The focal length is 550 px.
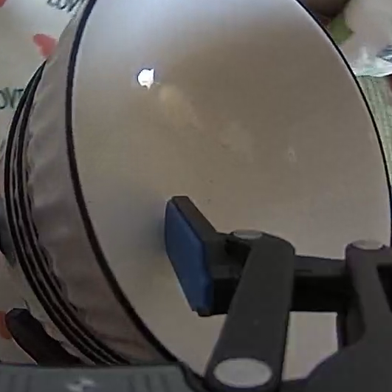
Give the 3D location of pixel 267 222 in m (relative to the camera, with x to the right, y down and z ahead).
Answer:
(0.023, 0.009, 0.173)

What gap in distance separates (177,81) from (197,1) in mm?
25

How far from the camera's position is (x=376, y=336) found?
0.075m

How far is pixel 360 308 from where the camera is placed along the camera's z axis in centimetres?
8.2

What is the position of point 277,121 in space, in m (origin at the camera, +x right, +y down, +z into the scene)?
(0.026, -0.022, 0.172)

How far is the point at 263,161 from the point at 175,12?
0.177ft

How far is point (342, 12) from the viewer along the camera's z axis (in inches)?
15.81

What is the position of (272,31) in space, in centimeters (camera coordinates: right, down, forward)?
(2.5, -4.9, 16.4)

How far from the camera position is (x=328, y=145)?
0.172 meters

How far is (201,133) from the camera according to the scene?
169 millimetres

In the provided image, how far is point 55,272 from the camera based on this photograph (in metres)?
0.116

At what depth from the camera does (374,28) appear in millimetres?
374

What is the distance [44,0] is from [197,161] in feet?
0.383

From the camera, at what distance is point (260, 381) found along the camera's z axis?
68 mm

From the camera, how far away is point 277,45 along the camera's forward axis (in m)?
0.166

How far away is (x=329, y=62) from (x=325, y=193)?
0.041 meters

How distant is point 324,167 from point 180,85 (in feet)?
0.171
